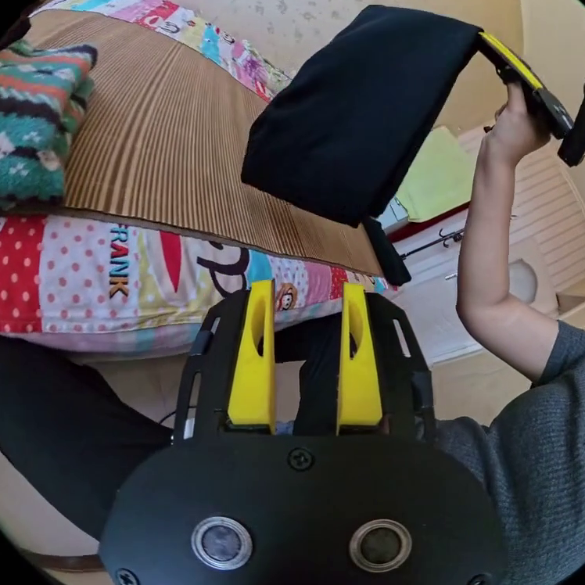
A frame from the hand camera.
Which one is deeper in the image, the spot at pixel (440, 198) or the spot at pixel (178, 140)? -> The spot at pixel (440, 198).
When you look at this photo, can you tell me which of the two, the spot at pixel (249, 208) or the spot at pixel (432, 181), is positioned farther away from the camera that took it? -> The spot at pixel (432, 181).
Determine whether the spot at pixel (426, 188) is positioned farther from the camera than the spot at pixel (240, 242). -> Yes.
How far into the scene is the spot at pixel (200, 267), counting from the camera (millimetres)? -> 264 mm.
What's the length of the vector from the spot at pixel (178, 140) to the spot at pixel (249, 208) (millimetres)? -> 180 mm.
